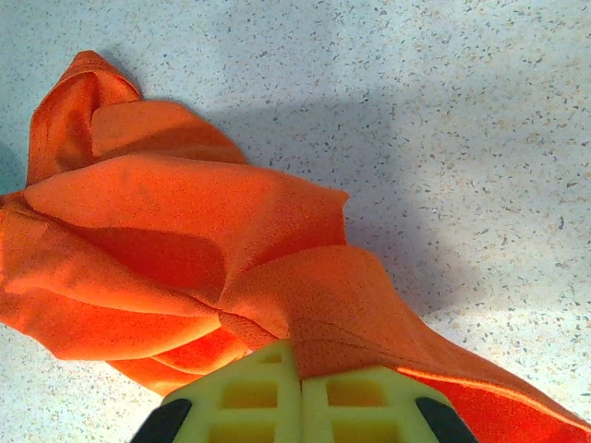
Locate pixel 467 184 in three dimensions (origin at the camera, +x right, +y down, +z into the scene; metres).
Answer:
(0.113, -0.027, 0.238)

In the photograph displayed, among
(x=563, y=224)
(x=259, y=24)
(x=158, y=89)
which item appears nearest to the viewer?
(x=563, y=224)

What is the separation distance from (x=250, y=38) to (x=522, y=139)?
0.753 ft

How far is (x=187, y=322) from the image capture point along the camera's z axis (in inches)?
9.08

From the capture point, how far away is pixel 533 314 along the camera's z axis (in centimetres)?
21.6

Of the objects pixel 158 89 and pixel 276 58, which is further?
pixel 158 89

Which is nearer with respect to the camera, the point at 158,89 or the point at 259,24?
the point at 259,24

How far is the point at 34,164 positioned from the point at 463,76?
0.41 m

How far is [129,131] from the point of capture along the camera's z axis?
1.078 ft

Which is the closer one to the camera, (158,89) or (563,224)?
(563,224)

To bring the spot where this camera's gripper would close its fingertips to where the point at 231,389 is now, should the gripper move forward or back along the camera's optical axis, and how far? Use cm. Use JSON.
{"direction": "back", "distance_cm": 2.3}

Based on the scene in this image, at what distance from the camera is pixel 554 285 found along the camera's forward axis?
0.21 m

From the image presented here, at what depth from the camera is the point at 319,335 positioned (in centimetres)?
8.6

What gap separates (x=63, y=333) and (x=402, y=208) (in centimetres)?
26.2

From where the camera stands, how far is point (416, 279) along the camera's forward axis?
243 millimetres

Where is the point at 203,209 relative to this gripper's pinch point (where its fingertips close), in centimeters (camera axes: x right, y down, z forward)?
(-6.4, -4.5, 14.9)

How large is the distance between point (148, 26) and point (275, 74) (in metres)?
0.16

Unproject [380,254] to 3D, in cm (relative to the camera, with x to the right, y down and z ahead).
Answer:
(5.9, 2.0, 25.3)

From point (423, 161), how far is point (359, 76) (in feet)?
0.27

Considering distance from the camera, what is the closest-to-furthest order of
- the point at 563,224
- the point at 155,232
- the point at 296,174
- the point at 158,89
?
the point at 563,224, the point at 155,232, the point at 296,174, the point at 158,89

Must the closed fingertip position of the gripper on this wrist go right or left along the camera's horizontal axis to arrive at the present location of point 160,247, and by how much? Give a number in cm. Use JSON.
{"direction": "left", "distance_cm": 9.7}

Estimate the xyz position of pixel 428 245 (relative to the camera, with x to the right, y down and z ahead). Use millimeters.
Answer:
(88, 13, 243)

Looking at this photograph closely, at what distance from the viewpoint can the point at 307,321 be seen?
0.09 metres

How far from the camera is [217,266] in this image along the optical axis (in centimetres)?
23.4

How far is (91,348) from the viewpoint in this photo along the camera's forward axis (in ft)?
0.83

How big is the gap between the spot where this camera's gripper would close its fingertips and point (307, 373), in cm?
2.2

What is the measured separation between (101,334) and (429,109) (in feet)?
0.92
